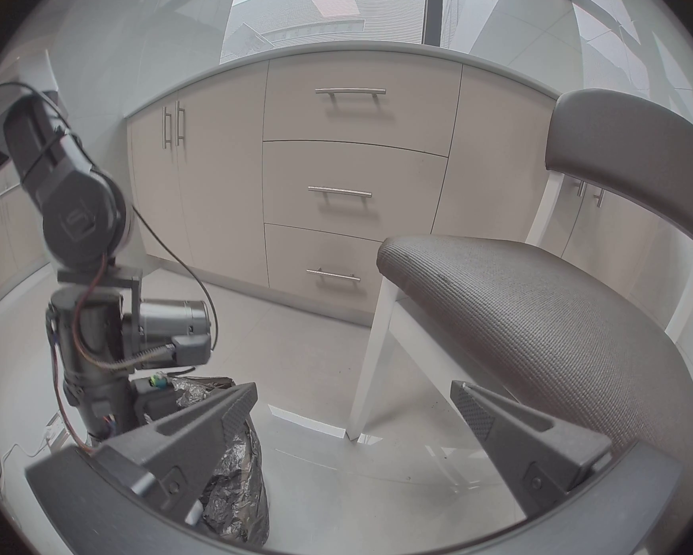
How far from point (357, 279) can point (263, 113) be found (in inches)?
19.63

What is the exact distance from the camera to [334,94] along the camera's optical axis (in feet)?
1.194

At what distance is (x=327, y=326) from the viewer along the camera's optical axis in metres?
0.706

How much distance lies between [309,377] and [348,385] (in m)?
0.110

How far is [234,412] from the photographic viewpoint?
66 millimetres

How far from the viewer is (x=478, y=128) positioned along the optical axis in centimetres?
32.9

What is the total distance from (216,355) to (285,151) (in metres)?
0.598

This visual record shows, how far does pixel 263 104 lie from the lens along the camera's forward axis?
0.403m

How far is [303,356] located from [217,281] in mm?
556

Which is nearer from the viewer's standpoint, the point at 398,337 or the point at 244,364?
the point at 398,337

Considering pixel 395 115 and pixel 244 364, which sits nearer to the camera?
pixel 395 115

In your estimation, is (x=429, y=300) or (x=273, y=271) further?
(x=273, y=271)

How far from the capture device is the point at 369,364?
259 millimetres

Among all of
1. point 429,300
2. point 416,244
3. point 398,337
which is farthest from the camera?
point 398,337

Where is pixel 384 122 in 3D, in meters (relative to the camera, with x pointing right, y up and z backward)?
(0.080, 0.331, -0.374)

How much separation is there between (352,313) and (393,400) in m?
0.323

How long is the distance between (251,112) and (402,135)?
0.385 m

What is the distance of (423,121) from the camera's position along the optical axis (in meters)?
0.354

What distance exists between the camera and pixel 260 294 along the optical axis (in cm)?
78.9

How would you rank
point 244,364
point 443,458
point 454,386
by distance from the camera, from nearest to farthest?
point 454,386 → point 443,458 → point 244,364

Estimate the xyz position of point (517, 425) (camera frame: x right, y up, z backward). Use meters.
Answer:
(0.053, -0.046, -0.043)

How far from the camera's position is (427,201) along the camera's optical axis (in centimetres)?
43.4

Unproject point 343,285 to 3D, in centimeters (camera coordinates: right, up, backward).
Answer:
(-0.8, -2.2, -59.6)
